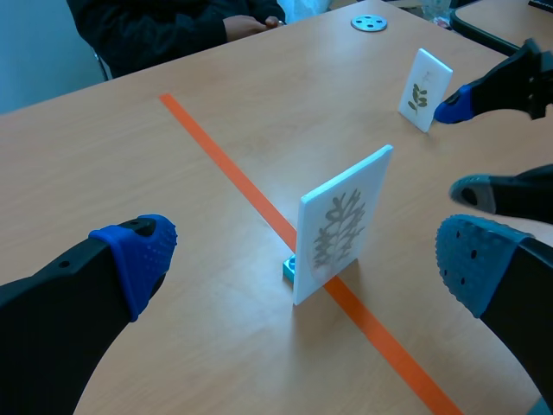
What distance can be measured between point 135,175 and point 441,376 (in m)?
0.392

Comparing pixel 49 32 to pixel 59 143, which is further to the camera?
pixel 49 32

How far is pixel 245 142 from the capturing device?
45.4cm

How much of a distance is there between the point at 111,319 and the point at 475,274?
0.096 meters

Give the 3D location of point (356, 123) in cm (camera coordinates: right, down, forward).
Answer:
(10.8, -12.7, 47.6)

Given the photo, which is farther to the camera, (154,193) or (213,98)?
(213,98)

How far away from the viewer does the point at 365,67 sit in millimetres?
558

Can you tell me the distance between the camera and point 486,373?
29.1cm

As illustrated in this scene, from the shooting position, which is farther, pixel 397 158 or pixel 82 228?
pixel 397 158

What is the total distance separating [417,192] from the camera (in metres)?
0.405

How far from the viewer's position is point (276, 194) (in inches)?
15.92

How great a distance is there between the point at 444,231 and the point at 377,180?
0.556 feet

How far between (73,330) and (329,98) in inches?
19.38

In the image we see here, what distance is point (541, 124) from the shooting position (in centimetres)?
48.7

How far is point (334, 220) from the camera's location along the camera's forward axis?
0.262 metres

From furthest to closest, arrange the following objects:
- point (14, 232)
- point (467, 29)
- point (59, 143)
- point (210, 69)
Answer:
point (467, 29), point (210, 69), point (59, 143), point (14, 232)

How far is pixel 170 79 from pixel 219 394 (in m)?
0.459

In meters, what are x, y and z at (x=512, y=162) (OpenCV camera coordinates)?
(0.305, -0.067, 0.439)

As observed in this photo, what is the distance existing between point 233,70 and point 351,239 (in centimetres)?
37.6

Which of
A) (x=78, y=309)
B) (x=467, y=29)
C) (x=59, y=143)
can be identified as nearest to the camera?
(x=78, y=309)

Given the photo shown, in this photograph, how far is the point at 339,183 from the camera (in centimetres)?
23.3

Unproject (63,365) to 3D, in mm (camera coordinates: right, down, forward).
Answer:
(-45, 32, 71)

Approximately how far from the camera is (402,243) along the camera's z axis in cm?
36.5
